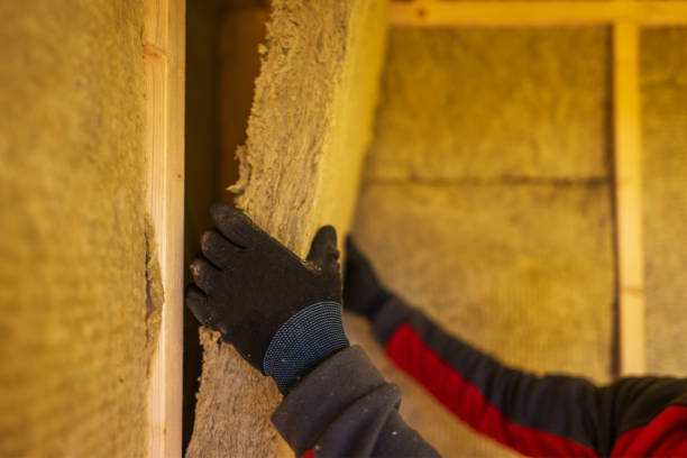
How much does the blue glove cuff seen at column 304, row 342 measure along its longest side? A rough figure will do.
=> 105 mm
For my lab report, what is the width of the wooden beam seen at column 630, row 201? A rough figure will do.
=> 45 mm
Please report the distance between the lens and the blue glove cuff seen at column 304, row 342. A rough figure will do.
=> 582 mm
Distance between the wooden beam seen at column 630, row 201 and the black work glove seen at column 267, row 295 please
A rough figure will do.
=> 775 mm
